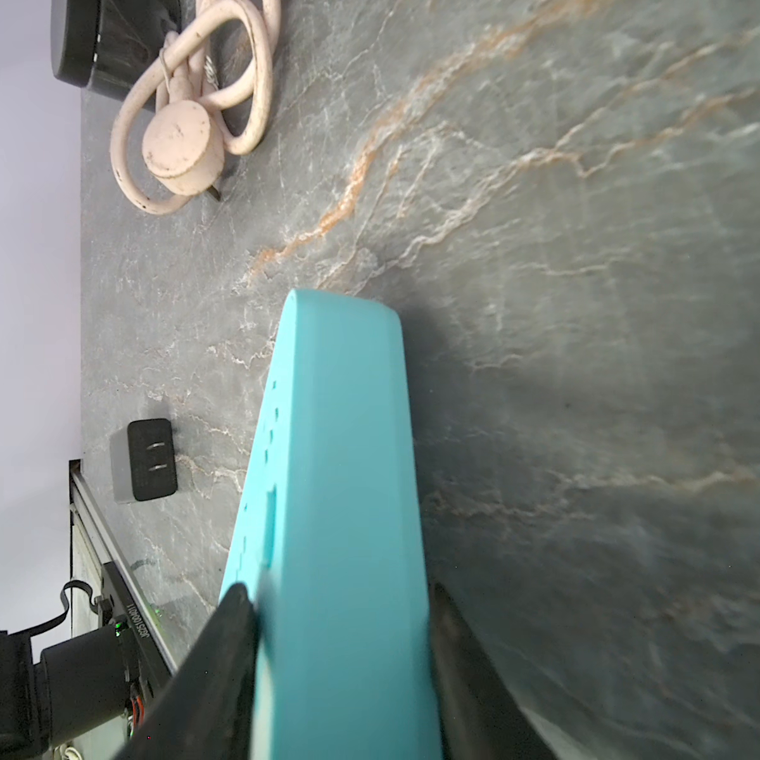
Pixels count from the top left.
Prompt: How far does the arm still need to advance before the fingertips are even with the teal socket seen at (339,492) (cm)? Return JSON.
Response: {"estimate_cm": 0.5}

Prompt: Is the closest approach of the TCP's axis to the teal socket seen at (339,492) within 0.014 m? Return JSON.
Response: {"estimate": false}

